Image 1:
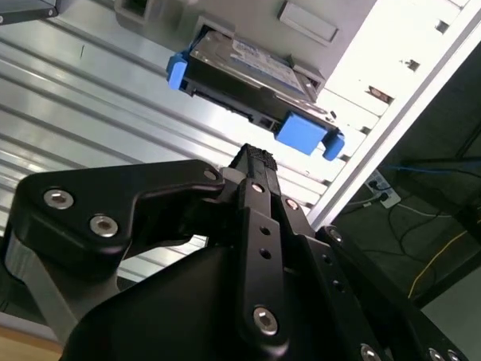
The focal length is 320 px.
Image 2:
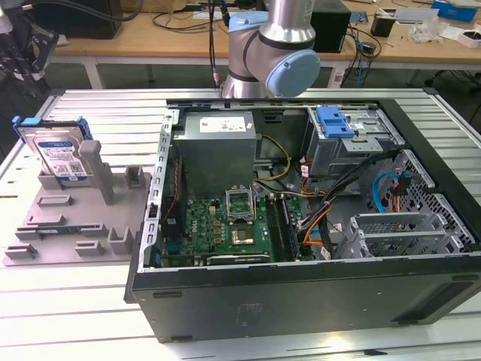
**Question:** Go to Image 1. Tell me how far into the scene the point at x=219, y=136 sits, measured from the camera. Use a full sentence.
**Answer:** The z-distance from the camera to the point at x=219, y=136 is 373 millimeters.

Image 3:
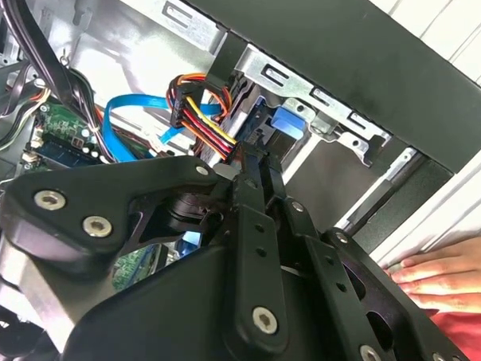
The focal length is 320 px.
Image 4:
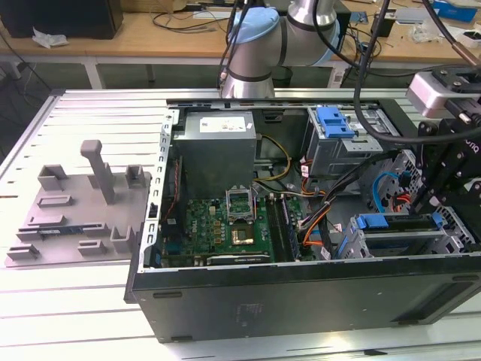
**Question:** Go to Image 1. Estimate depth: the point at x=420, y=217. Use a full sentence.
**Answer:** The z-distance from the camera to the point at x=420, y=217 is 1439 millimeters.

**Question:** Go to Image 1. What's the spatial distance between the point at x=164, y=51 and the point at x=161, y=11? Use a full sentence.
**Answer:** The point at x=161, y=11 lies at a distance from the point at x=164, y=51 of about 37 millimeters.

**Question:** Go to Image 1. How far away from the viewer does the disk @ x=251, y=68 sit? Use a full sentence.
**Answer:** The scene depth at the disk @ x=251, y=68 is 212 millimeters.

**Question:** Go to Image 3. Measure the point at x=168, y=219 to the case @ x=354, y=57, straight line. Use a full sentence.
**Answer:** The 3D distance between the point at x=168, y=219 and the case @ x=354, y=57 comes to 100 millimeters.

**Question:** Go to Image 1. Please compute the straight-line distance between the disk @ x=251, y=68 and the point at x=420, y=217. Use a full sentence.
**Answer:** Measured in 3D, the distance from the disk @ x=251, y=68 to the point at x=420, y=217 is 1491 millimeters.

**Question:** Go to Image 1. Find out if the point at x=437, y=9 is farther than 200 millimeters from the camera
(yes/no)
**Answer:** yes

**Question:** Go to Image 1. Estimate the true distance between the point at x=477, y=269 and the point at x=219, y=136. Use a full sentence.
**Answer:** The point at x=219, y=136 lies at a distance from the point at x=477, y=269 of about 1712 millimeters.

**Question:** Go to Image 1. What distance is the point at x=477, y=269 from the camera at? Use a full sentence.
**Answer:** The scene depth at the point at x=477, y=269 is 1528 millimeters.

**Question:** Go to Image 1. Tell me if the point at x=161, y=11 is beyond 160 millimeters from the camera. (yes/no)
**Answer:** yes

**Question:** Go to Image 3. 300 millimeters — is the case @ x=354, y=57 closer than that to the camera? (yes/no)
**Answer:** yes

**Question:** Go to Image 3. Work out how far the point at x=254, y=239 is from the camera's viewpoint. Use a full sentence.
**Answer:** The range from the camera to the point at x=254, y=239 is 88 millimeters.

